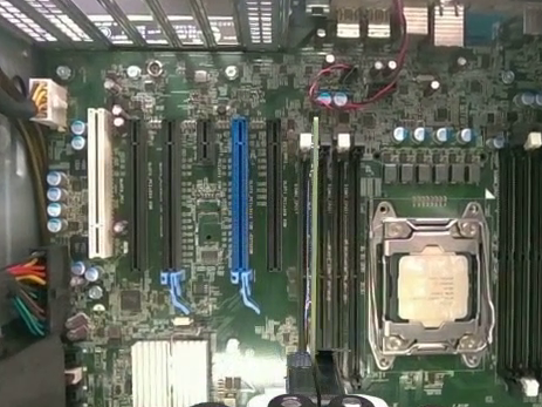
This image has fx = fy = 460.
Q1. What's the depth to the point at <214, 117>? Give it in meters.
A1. around 0.283 m

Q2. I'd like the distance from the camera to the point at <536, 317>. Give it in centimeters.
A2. around 27.6 cm

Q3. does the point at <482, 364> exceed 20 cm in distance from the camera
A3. yes

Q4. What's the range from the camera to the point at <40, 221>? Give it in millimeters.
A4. around 282 mm

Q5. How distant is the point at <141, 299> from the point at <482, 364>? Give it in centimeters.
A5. around 21.6 cm

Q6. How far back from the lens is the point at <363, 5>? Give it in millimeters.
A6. around 263 mm

